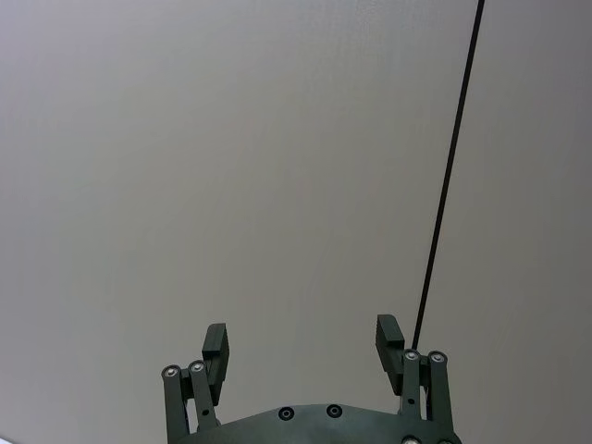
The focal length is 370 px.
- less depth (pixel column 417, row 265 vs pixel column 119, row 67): Pixel column 417, row 265
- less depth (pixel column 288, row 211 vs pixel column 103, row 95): Pixel column 288, row 211
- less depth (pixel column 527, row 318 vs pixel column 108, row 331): Pixel column 527, row 318
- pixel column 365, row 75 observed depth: 28.9 cm
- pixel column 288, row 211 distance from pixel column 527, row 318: 20.0 cm
